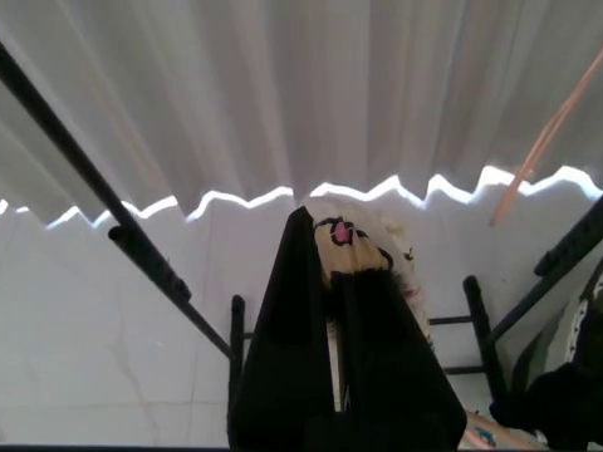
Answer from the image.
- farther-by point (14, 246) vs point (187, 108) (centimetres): 32
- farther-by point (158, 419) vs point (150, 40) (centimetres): 18
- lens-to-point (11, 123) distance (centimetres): 112
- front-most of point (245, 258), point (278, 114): point (278, 114)
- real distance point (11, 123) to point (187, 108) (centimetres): 51
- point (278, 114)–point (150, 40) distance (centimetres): 37
